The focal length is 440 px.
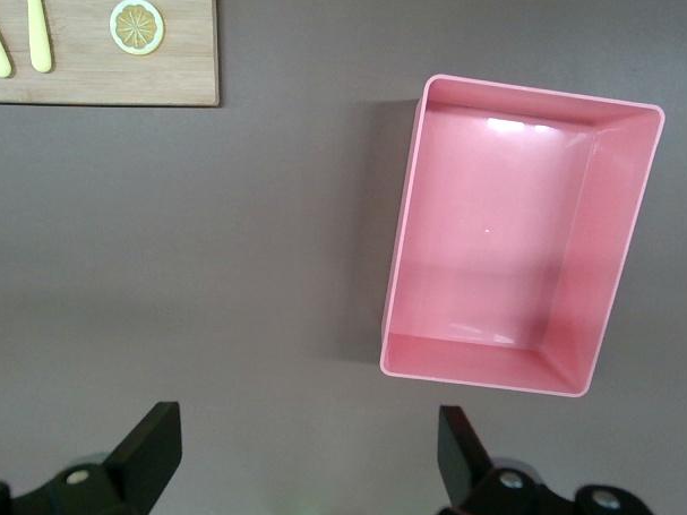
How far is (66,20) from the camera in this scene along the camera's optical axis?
48.6cm

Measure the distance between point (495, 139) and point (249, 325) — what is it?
0.393 meters

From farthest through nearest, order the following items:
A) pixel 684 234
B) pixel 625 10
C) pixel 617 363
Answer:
pixel 617 363 > pixel 684 234 > pixel 625 10

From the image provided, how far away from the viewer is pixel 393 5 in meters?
0.497

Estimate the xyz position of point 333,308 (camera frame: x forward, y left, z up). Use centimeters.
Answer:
(58.3, 1.4, -6.7)

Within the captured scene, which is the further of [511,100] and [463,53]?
[463,53]

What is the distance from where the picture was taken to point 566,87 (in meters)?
0.517

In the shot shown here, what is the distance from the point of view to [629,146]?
1.553 feet

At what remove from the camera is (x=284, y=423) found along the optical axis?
24.56 inches

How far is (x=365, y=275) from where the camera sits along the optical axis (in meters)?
0.572

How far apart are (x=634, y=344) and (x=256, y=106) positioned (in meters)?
0.588

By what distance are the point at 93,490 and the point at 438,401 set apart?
1.866 feet

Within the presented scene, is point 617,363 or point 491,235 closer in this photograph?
point 491,235

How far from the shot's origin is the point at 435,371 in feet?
1.656

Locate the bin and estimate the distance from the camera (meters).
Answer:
[610,241], 0.486 meters

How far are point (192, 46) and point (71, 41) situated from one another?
0.453ft

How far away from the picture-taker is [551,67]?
0.511m

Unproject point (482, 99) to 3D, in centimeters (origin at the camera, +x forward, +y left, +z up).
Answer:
(46.9, -15.0, 17.1)
